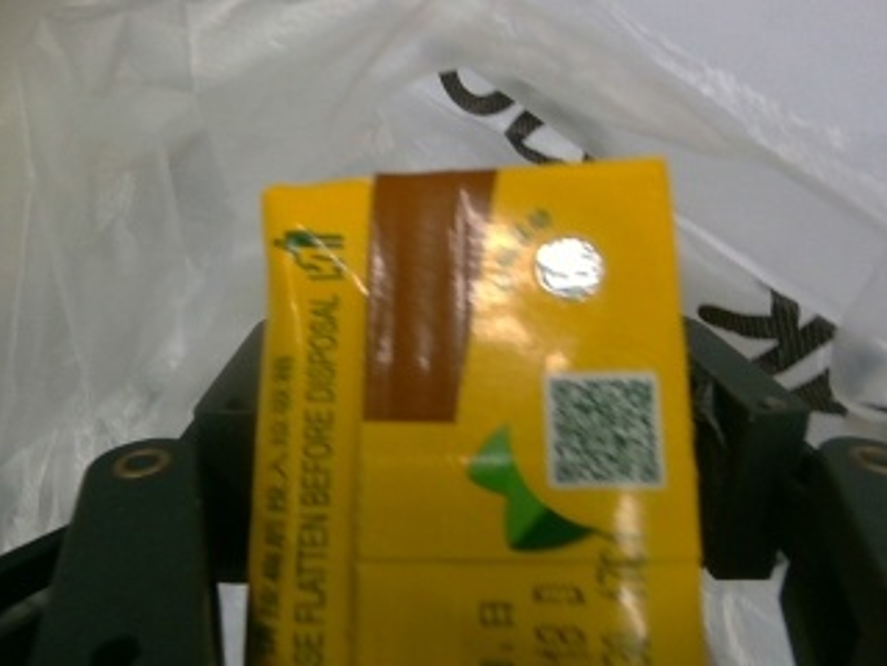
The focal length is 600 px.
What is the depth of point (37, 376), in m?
0.15
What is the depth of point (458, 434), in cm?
5.2
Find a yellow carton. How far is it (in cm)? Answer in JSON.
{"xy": [475, 534], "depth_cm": 5.0}
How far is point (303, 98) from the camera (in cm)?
16.8
